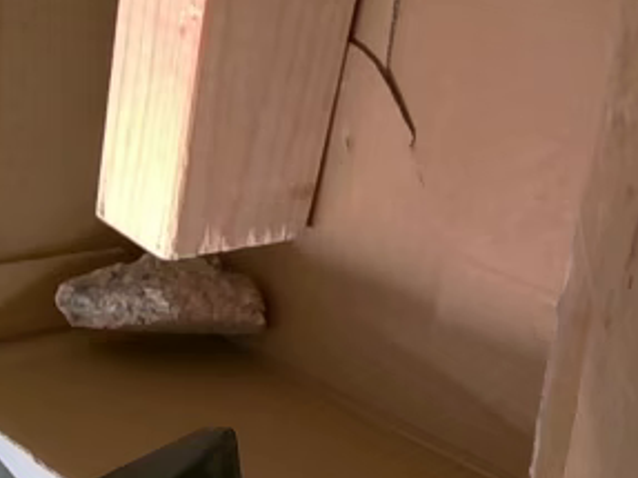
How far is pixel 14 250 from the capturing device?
316 mm

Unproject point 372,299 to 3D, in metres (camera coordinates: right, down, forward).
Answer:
(0.019, 0.020, 0.294)

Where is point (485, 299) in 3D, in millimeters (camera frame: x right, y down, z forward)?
(51, 18, 263)

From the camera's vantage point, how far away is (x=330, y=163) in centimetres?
29.9

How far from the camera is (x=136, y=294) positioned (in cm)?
30.8

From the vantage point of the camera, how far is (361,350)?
301mm

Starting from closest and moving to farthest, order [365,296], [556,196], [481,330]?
[556,196] → [481,330] → [365,296]

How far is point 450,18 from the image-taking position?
26.1cm

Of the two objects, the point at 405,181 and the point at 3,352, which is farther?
the point at 3,352

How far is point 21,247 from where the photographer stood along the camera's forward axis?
12.50 inches

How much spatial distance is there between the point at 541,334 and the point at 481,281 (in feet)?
0.084

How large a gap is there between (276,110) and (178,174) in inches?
1.47

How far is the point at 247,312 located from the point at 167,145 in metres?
0.083

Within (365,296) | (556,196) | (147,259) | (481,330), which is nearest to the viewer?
(556,196)

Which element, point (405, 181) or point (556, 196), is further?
point (405, 181)

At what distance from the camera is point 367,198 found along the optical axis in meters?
0.290

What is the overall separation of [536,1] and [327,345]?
5.43 inches

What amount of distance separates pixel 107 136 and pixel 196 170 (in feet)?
0.106

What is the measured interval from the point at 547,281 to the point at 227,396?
120 mm

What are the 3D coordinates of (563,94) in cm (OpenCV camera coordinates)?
(6.8, -4.0, 23.7)

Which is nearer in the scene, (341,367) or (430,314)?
(430,314)

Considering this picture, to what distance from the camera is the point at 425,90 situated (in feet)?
0.886

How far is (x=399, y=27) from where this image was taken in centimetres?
27.5
